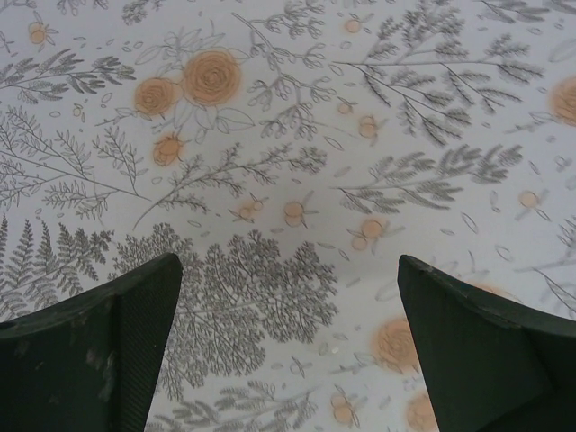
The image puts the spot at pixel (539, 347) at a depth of 2.6 in.
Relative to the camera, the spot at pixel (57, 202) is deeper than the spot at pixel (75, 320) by 6.3 in.
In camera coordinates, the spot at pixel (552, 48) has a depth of 8.1 in.
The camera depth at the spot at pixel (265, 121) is 8.9 in.
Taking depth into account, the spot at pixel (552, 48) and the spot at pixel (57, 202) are 12.9 in apart.
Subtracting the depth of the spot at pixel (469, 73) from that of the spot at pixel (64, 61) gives 1.5 in.
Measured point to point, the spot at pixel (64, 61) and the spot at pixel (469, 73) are 10.8 in apart.
